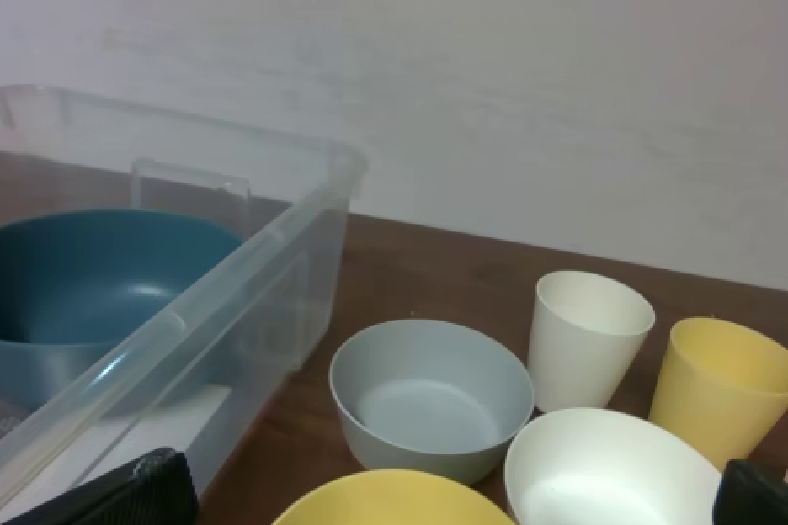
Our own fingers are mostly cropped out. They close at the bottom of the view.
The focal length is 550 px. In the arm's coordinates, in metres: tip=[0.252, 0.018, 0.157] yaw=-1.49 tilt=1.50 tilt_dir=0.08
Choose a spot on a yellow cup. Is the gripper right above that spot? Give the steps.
Yellow cup: pixel (718, 350)
Going straight down, the gripper lands: below the image
Offset right in the image ≈ 0.184 m
Offset up in the image ≈ 0.231 m
Image right, in the arm's axes = (cos(yaw), sin(yaw)) = (cos(-1.49), sin(-1.49)) = (0.081, -0.997)
Image up, in the arm's axes = (-sin(yaw), cos(yaw)) = (0.997, 0.081)
Move = offset right × image right + offset up × image up = 0.184 × (0.081, -0.997) + 0.231 × (0.997, 0.081) = (0.245, -0.165) m
Goal = tip + move = (0.252, 0.018) + (0.245, -0.165) = (0.497, -0.147) m
Distance to move = √(0.245² + (-0.165)²) = 0.295 m
Lined up (within 0.02 m)? 0.295 ≥ 0.02, so no
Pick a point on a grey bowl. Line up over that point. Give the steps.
Grey bowl: pixel (430, 384)
Going straight down, the gripper lands: below the image
Offset right in the image ≈ 0.001 m
Offset up in the image ≈ 0.239 m
Image right, in the arm's axes = (cos(yaw), sin(yaw)) = (cos(-1.49), sin(-1.49)) = (0.081, -0.997)
Image up, in the arm's axes = (-sin(yaw), cos(yaw)) = (0.997, 0.081)
Move = offset right × image right + offset up × image up = 0.001 × (0.081, -0.997) + 0.239 × (0.997, 0.081) = (0.238, 0.018) m
Goal = tip + move = (0.252, 0.018) + (0.238, 0.018) = (0.490, 0.036) m
Distance to move = √(0.238² + 0.018²) = 0.239 m
Lined up before moving (within 0.02 m)? 0.239 ≥ 0.02, so no
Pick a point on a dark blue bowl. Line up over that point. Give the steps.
Dark blue bowl: pixel (37, 293)
Going straight down, the gripper lands: below the image
Offset right in the image ≈ -0.257 m
Offset up in the image ≈ 0.238 m
Image right, in the arm's axes = (cos(yaw), sin(yaw)) = (cos(-1.49), sin(-1.49)) = (0.081, -0.997)
Image up, in the arm's axes = (-sin(yaw), cos(yaw)) = (0.997, 0.081)
Move = offset right × image right + offset up × image up = -0.257 × (0.081, -0.997) + 0.238 × (0.997, 0.081) = (0.216, 0.276) m
Goal = tip + move = (0.252, 0.018) + (0.216, 0.276) = (0.468, 0.294) m
Distance to move = √(0.216² + 0.276²) = 0.350 m
Lined up before moving (within 0.02 m)? 0.350 ≥ 0.02, so no
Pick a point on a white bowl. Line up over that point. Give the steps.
White bowl: pixel (613, 487)
Going straight down, the gripper lands: below the image
Offset right in the image ≈ 0.111 m
Offset up in the image ≈ 0.163 m
Image right, in the arm's axes = (cos(yaw), sin(yaw)) = (cos(-1.49), sin(-1.49)) = (0.081, -0.997)
Image up, in the arm's axes = (-sin(yaw), cos(yaw)) = (0.997, 0.081)
Move = offset right × image right + offset up × image up = 0.111 × (0.081, -0.997) + 0.163 × (0.997, 0.081) = (0.172, -0.097) m
Goal = tip + move = (0.252, 0.018) + (0.172, -0.097) = (0.424, -0.079) m
Distance to move = √(0.172² + (-0.097)²) = 0.197 m
Lined up before moving (within 0.02 m)? 0.197 ≥ 0.02, so no
